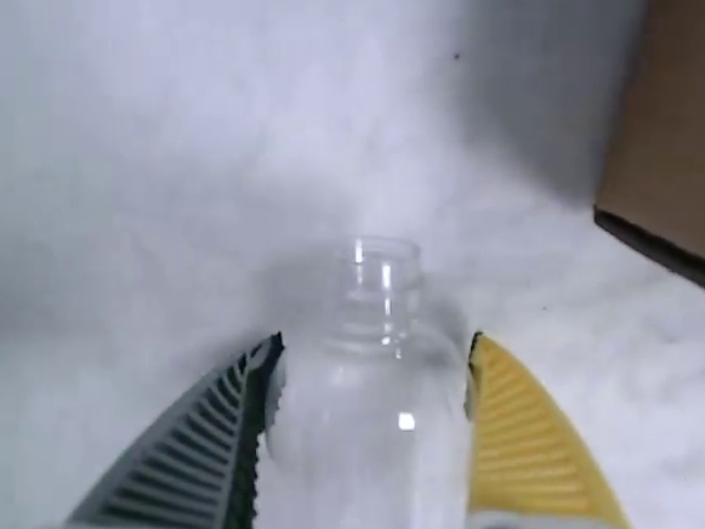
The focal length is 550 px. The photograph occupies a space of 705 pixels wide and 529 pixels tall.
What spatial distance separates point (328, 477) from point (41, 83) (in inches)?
4.39

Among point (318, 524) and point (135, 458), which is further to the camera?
point (318, 524)

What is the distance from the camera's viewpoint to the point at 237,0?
116 millimetres

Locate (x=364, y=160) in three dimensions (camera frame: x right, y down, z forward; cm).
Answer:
(0.3, -2.3, 12.4)

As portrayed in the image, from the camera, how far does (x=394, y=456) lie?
5.22 inches

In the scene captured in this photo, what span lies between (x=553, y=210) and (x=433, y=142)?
32 mm

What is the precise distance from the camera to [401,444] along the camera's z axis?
132mm

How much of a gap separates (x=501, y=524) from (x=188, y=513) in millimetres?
45

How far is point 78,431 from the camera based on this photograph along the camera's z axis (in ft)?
0.449

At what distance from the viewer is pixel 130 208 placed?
0.410 feet

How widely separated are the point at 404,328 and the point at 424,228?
2.4 centimetres

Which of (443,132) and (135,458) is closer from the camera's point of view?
(135,458)

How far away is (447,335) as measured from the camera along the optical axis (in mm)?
130

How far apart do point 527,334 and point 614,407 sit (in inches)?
1.20

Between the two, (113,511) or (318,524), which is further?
(318,524)

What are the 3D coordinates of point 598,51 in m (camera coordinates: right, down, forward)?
(0.053, -0.046, 0.119)

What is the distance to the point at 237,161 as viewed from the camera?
0.123m

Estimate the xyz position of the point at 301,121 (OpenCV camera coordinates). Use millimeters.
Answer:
(-11, -32, 121)

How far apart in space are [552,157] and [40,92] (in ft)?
0.373

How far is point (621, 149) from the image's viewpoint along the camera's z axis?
117 mm

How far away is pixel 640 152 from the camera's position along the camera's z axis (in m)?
0.109
